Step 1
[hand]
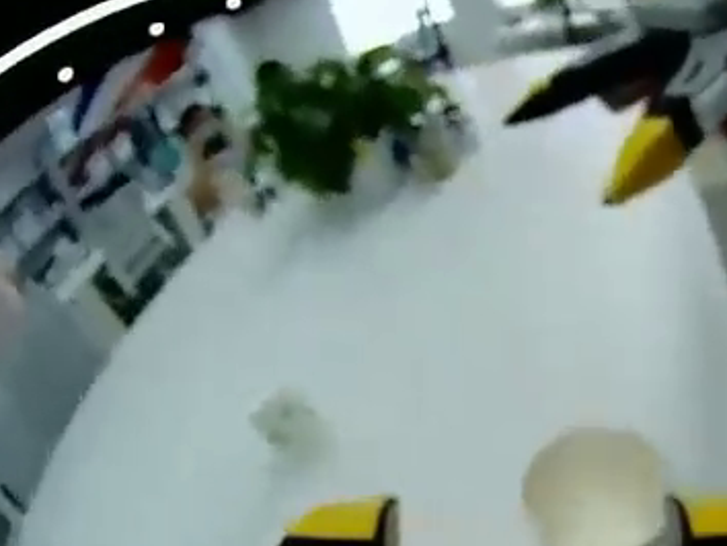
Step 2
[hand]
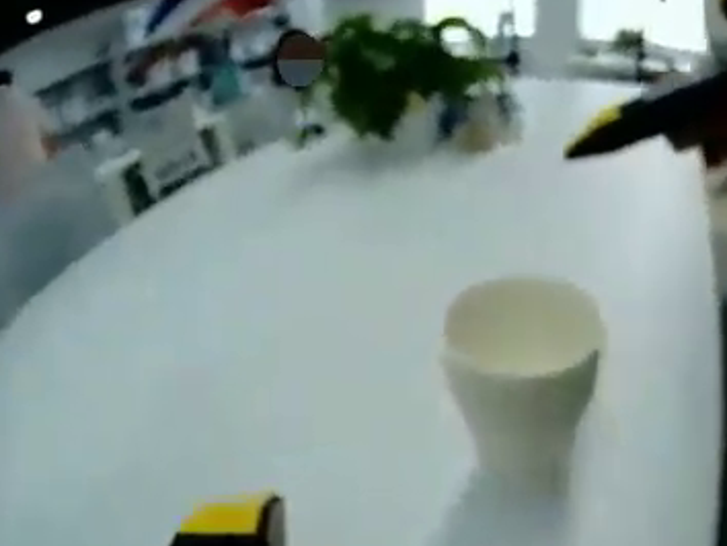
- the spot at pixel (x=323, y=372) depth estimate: 36.5 centimeters
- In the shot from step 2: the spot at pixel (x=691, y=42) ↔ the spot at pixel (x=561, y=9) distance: 155.1 centimeters
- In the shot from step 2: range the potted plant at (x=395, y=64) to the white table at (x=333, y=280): 43.1 centimeters
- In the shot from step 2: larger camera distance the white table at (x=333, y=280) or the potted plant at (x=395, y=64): the potted plant
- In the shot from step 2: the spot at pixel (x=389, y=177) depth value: 77.2 centimeters
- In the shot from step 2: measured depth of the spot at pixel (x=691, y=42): 333.6 centimeters
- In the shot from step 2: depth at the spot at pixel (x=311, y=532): 23.9 centimeters
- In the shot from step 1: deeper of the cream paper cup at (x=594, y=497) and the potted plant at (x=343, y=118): the potted plant
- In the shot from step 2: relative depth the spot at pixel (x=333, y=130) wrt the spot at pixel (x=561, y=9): -286.6 centimeters
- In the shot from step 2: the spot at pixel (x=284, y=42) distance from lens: 164.0 centimeters
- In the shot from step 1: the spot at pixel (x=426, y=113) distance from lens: 75.4 centimeters
